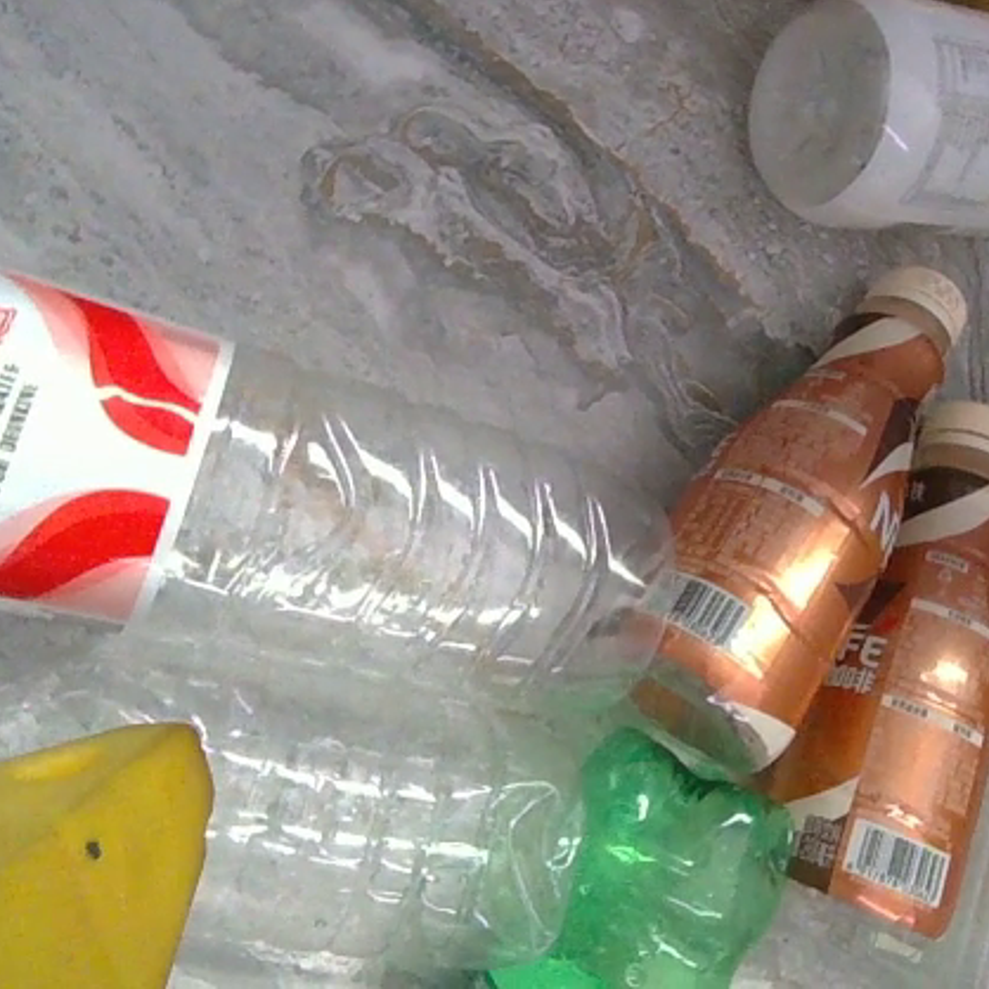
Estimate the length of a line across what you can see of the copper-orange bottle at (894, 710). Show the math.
Physical span ≈ 16.0 cm
Opposite edges: (844, 901), (975, 402)
Span in pixels = √((975 − 844)² + (901 − 402)²) = 516 px
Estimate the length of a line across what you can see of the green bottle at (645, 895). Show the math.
Physical span ≈ 4.9 cm
Opposite edges: (578, 864), (750, 944)
Span in pixels = √((750 − 578)² + (944 − 864)²) = 190 px
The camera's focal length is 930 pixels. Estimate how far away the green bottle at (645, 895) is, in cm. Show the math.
Distance from the camera = focal length × physical span / span in pixels = 930 × 4.9 / 190 = 24.0 cm
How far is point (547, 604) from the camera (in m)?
0.20
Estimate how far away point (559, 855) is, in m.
0.22
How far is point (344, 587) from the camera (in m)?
0.18
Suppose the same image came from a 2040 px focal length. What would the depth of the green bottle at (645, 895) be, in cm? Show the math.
Distance from the camera = focal length × physical span / span in pixels = 2040 × 4.9 / 190 = 52.6 cm
